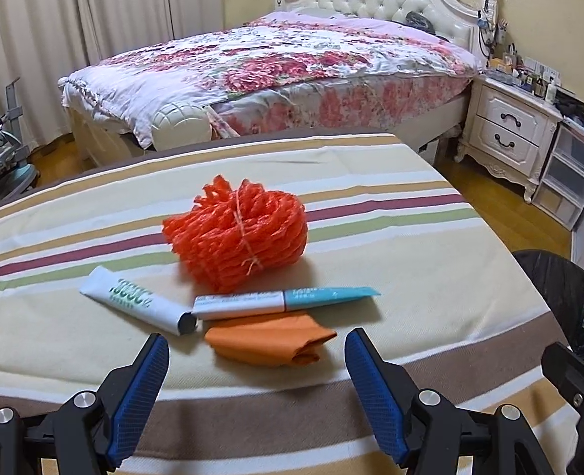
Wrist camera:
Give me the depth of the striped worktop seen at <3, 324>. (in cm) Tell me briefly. From the lens, the striped worktop seen at <3, 324> is about 13.9 cm away.
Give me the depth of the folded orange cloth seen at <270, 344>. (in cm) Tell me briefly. From the lens, the folded orange cloth seen at <270, 344> is about 12.1 cm away.
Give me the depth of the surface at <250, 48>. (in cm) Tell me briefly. From the lens, the surface at <250, 48> is about 84.1 cm away.
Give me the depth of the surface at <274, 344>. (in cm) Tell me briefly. From the lens, the surface at <274, 344> is about 12.1 cm away.
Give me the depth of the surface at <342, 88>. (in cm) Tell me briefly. From the lens, the surface at <342, 88> is about 66.6 cm away.
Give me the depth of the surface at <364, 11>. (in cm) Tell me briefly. From the lens, the surface at <364, 11> is about 176.8 cm away.
